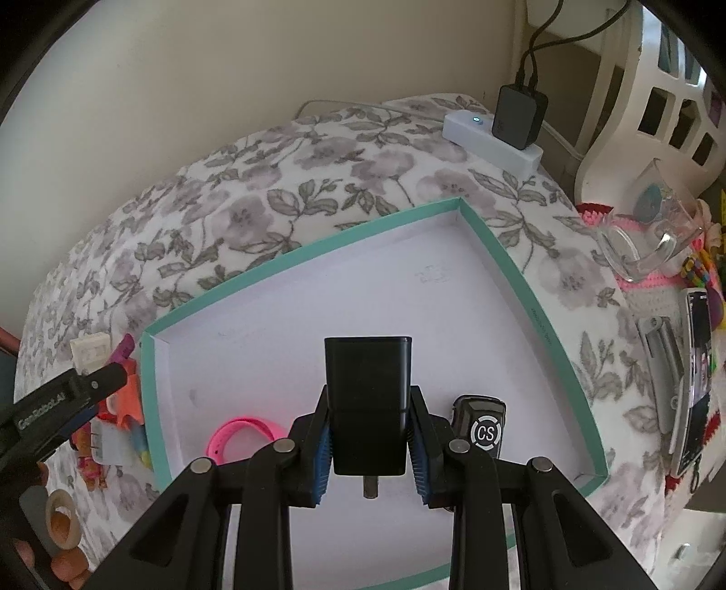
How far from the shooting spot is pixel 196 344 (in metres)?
0.206

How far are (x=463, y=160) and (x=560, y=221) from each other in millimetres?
122

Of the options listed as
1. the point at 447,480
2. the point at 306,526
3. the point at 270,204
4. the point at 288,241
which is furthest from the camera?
the point at 270,204

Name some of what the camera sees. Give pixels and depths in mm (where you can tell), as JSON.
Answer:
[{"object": "black plug", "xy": [499, 132], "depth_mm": 218}, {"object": "pink wristband", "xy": [241, 436], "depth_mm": 172}, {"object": "black charger block", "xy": [368, 400], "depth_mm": 92}, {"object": "black key fob", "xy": [483, 429], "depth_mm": 132}, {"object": "glass mug", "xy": [645, 241]}, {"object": "teal-rimmed white tray", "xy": [318, 248], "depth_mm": 194}]

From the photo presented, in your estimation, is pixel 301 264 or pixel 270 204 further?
pixel 270 204

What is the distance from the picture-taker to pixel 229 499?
0.208ft

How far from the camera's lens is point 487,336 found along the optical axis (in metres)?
0.181

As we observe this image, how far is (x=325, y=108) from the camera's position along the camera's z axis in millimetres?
340

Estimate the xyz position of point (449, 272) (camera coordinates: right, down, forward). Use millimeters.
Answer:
(61, -35, 201)

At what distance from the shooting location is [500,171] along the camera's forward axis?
0.246m

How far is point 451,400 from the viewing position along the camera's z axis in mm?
168

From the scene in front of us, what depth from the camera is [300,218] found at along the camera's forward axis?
24.5cm

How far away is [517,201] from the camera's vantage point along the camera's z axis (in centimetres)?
22.7

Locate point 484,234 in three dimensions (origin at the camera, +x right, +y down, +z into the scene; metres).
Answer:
(0.087, -0.063, 0.188)

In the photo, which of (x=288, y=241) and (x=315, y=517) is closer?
(x=315, y=517)

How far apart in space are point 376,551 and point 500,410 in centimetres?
12.0

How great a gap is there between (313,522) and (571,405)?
186 mm

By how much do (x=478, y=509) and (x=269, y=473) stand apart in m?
0.055
